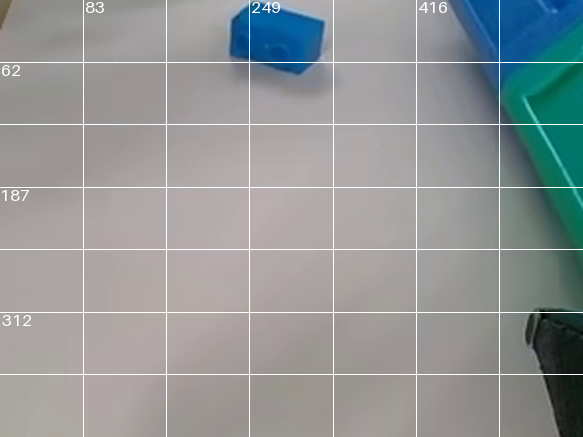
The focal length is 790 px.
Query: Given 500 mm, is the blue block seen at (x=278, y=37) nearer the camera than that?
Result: yes
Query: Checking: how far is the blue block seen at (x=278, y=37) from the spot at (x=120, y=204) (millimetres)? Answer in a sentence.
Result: The distance is about 104 mm.
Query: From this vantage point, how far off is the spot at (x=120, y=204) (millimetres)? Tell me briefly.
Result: 227 mm from the camera.
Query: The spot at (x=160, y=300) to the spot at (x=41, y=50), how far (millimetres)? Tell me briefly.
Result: 141 mm
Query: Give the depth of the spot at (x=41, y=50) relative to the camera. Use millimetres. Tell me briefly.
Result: Looks like 294 mm.
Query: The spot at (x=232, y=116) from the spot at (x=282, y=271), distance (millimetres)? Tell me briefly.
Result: About 80 mm.
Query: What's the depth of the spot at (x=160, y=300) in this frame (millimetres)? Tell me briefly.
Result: Roughly 198 mm from the viewpoint.
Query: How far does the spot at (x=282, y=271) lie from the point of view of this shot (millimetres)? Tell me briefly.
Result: Close to 211 mm.
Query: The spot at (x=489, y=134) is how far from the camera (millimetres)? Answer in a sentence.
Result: That's 277 mm.
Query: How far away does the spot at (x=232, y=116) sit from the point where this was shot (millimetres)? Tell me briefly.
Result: About 272 mm.
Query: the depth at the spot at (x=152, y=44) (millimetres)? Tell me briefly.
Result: 308 mm or so.
